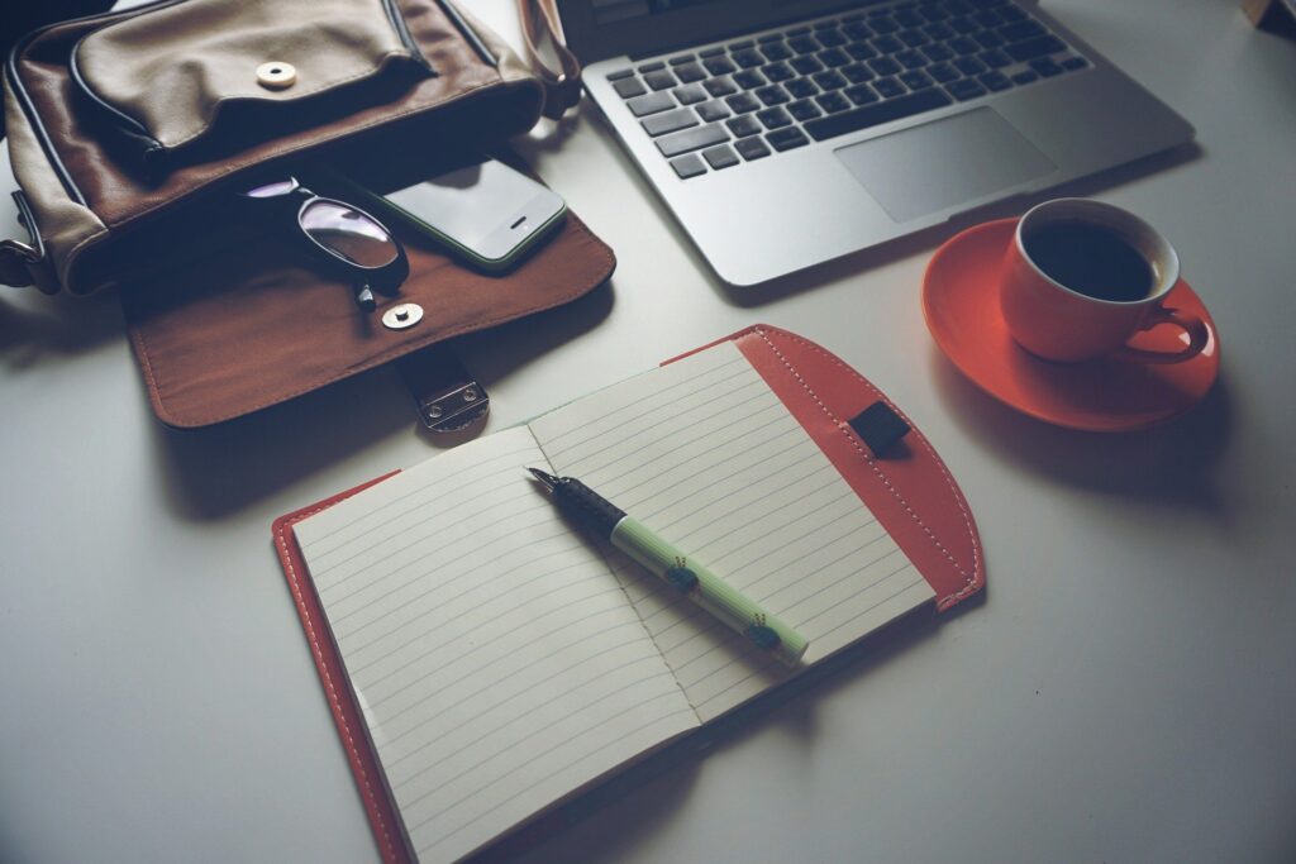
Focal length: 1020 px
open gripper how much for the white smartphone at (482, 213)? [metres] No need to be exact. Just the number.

0.06

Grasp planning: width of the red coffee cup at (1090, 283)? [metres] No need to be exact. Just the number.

0.07

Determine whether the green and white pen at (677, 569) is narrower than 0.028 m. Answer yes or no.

yes

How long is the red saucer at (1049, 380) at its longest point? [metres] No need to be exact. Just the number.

0.14

